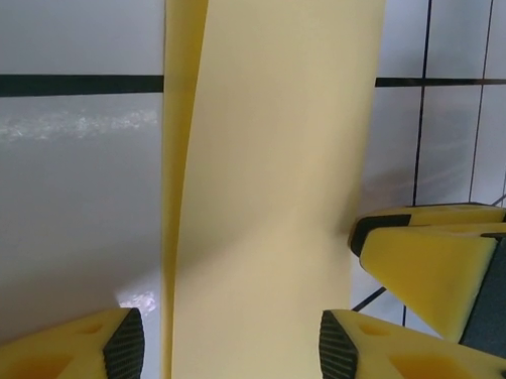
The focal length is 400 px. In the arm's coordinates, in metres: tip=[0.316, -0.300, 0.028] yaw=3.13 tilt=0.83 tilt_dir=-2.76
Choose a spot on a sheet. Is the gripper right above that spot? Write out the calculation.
Sheet: pixel (277, 139)
Going straight down, the gripper lands at: (182, 300)
Offset right in the image ≈ 0.038 m
Offset up in the image ≈ 0.041 m
Image right, in the arm's axes = (cos(yaw), sin(yaw)) = (cos(3.13), sin(3.13)) = (-1.000, 0.012)
Image up, in the arm's axes = (-sin(yaw), cos(yaw)) = (-0.012, -1.000)
Move = offset right * image right + offset up * image up = 0.038 * (-1.000, 0.012) + 0.041 * (-0.012, -1.000) = (-0.038, -0.041) m
Target = tip + move = (0.316, -0.300) + (-0.038, -0.041) = (0.278, -0.341) m
Distance to move = sqrt((-0.038)^2 + (-0.041)^2) = 0.056 m
Lined up (within 0.02 m)? 0.056 >= 0.02, so no
